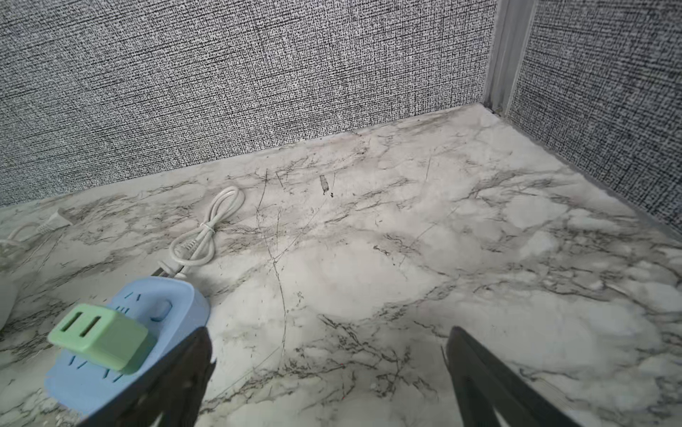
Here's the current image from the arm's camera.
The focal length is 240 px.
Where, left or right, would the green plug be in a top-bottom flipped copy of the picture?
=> left
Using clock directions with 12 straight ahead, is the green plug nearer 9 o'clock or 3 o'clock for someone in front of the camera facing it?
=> 3 o'clock
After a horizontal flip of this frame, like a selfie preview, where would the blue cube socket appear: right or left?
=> right
